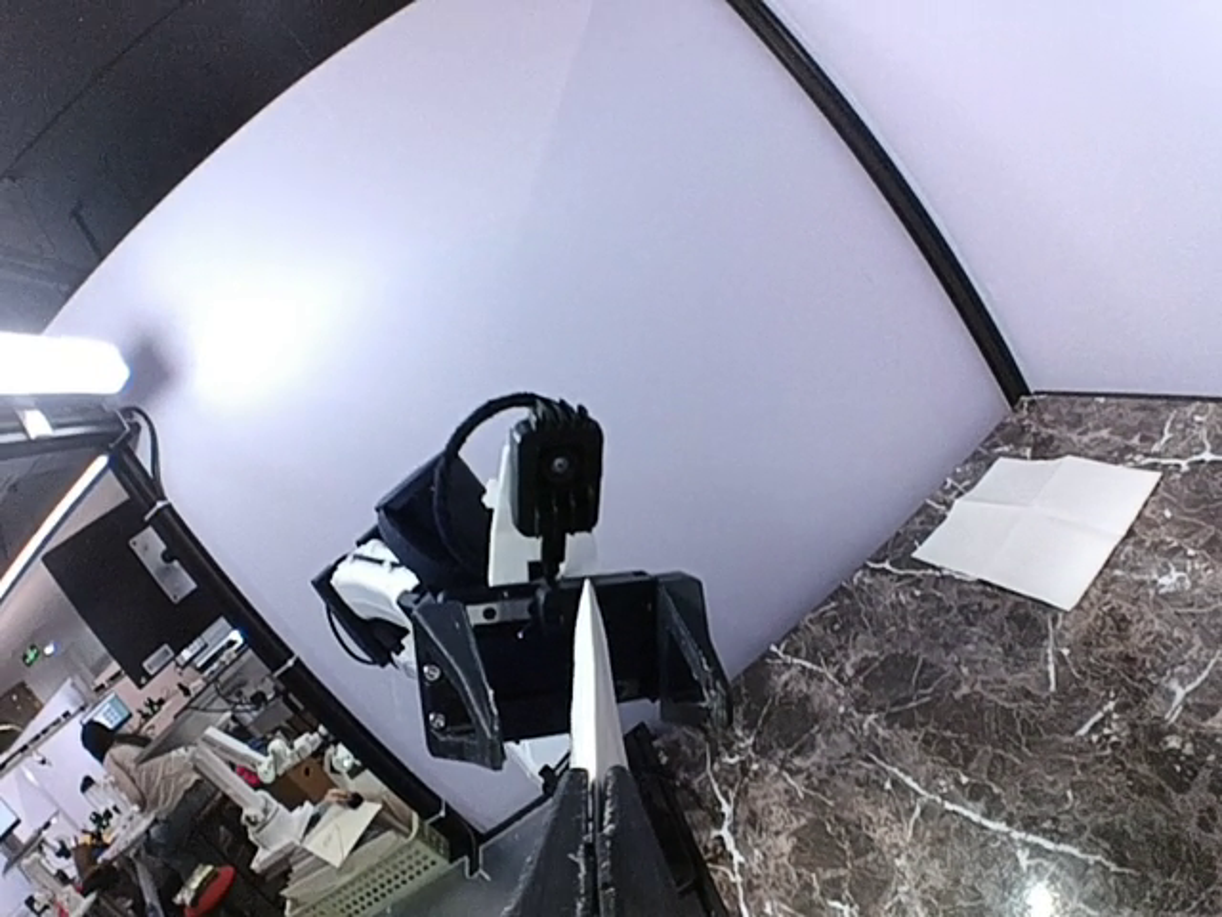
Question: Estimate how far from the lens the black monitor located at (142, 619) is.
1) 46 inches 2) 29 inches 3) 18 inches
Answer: 2) 29 inches

